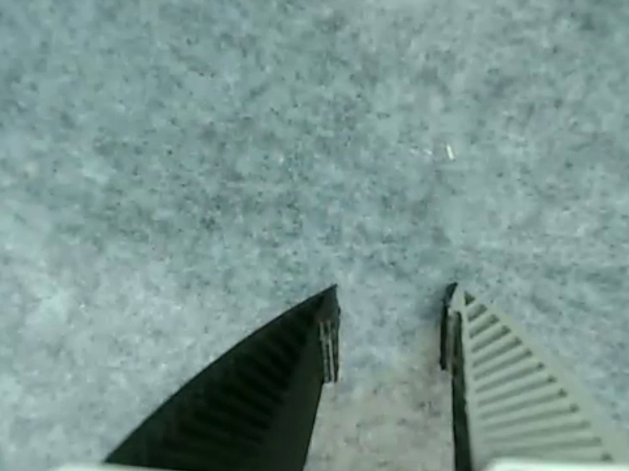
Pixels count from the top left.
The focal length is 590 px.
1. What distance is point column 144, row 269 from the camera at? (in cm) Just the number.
12.1
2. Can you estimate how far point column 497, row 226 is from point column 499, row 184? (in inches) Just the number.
0.3
